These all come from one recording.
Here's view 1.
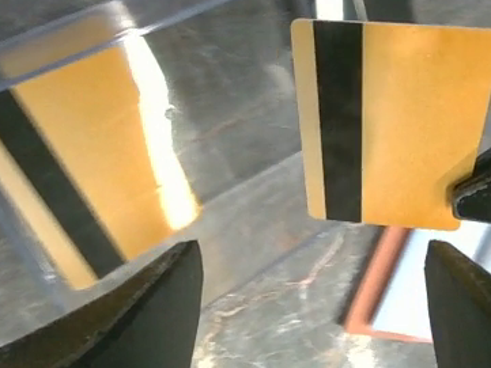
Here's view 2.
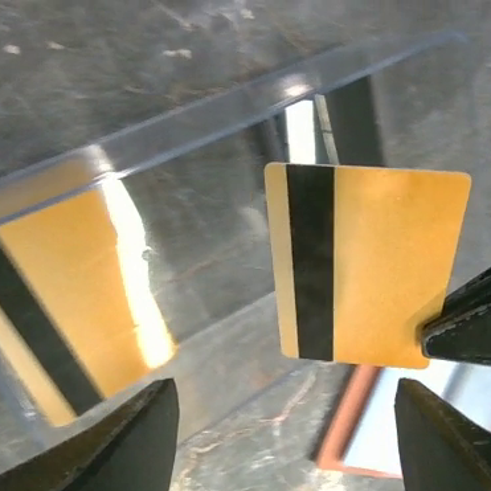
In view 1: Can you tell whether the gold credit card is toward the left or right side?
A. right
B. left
A. right
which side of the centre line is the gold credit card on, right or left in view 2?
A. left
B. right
B. right
